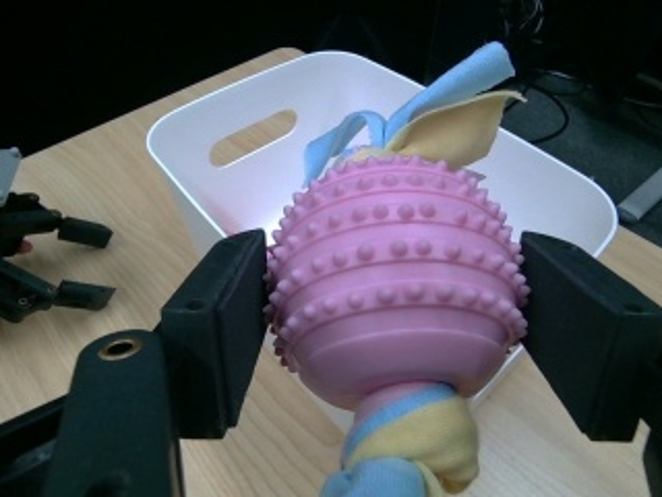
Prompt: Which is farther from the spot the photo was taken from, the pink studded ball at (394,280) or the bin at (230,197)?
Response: bin

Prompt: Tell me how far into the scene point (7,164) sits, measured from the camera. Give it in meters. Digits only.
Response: 0.324

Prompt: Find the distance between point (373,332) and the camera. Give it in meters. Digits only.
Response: 0.076

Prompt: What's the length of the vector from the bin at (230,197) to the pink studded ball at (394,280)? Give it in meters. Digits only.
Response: 0.325

